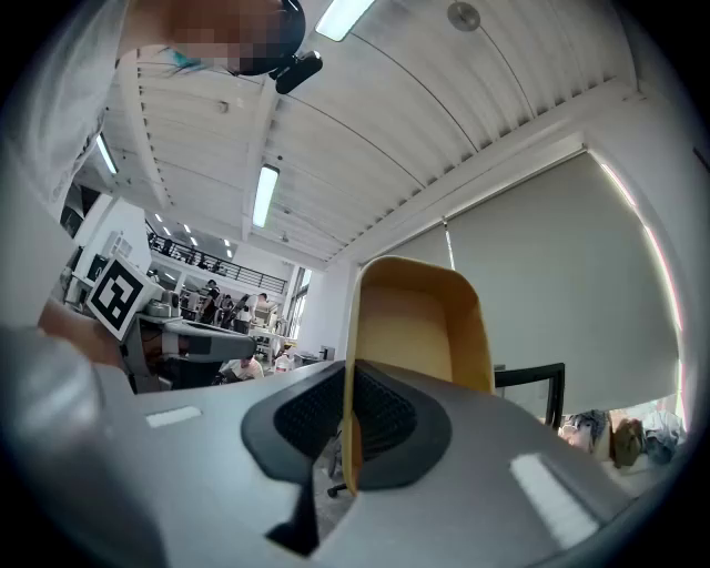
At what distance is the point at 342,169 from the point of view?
169.4 cm

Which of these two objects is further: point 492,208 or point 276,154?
point 276,154

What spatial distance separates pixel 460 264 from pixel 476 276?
210 millimetres

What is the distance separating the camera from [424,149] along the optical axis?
1344 mm

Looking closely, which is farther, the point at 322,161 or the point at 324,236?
the point at 324,236

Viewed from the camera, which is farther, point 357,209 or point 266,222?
point 266,222

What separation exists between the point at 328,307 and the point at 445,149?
2.953 m

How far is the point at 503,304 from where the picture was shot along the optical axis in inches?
41.80

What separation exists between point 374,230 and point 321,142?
140.8 cm

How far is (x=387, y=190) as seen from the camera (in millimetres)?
1894

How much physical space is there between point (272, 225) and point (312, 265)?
4.070ft

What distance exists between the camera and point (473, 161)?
4.119 ft

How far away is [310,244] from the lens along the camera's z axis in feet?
10.580

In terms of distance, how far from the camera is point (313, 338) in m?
3.353

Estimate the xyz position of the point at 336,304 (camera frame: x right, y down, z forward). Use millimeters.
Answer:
(-284, 443, 2946)

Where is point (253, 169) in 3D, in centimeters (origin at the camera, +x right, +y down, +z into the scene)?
(-110.9, -123.6, 152.2)

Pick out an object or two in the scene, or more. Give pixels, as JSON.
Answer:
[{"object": "container", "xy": [422, 332]}]

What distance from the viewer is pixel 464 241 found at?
1.500 metres
